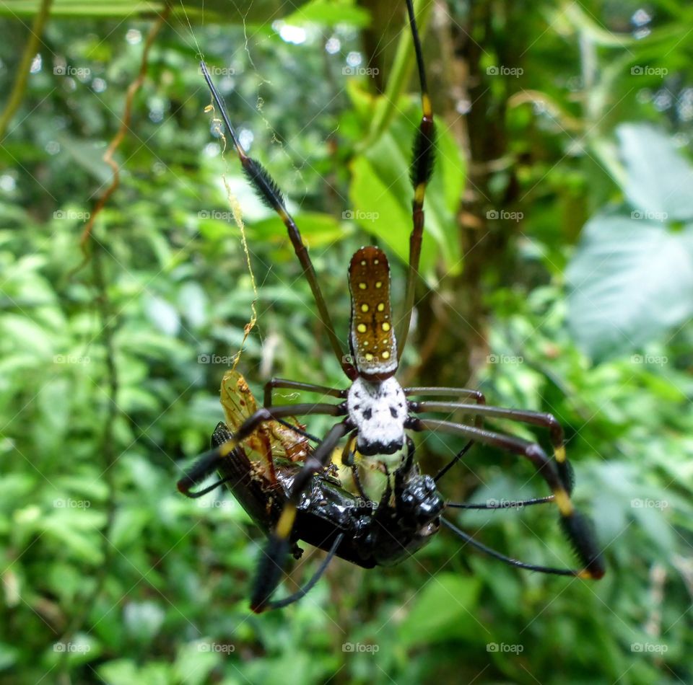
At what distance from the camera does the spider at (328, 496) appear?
about 15.1 cm
